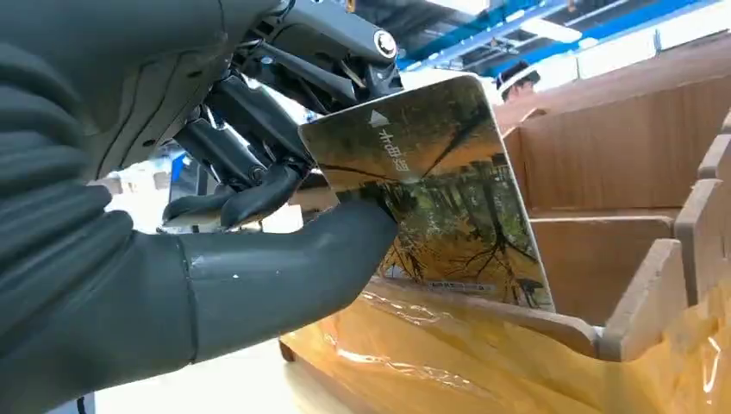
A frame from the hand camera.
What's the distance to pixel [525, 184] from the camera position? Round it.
Looking through the camera, pixel [525, 184] is about 19 cm away.
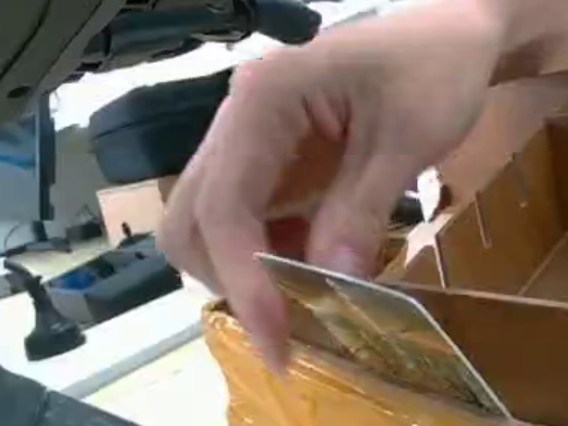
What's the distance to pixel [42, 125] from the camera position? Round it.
Looking through the camera, pixel [42, 125] is about 125 cm away.
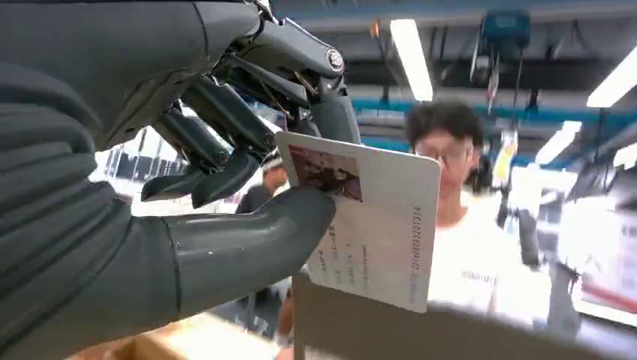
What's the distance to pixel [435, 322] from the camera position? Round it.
Looking through the camera, pixel [435, 322] is about 21 cm away.
